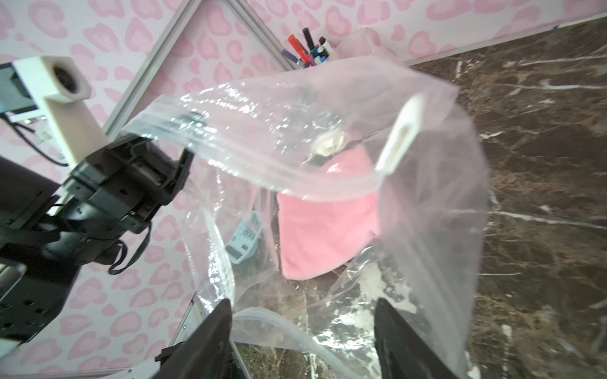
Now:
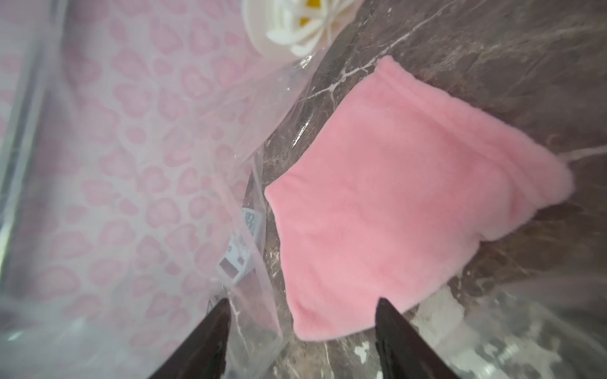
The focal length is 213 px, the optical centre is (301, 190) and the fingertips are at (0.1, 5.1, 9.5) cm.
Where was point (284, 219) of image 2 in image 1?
[286, 215]
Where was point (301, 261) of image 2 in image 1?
[293, 237]
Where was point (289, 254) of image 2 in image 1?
[286, 233]
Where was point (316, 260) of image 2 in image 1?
[301, 237]
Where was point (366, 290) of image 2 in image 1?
[324, 253]
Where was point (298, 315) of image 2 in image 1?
[286, 264]
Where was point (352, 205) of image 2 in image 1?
[326, 212]
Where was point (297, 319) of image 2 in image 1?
[285, 266]
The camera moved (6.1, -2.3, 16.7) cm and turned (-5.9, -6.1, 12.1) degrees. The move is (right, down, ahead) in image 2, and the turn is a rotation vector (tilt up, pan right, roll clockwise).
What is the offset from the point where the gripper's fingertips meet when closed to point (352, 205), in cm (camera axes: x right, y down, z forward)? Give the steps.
Same point in image 1: (326, 212)
Lens distortion: small, but non-square pixels can throw off triangulation
Estimated depth ≈ 21.9 cm
Right of the camera = (x - centre x) × depth / focal length = (352 - 301) × 21.9 / 213 = 5.2 cm
Down from the camera = (y - centre y) × depth / focal length = (205 - 190) × 21.9 / 213 = 1.5 cm
From the fingertips = (right, down, depth) - fingertips = (5.2, 1.5, 21.9) - (0.1, 5.1, 9.5) = (5.1, -3.6, 12.4) cm
Between the fingers? no
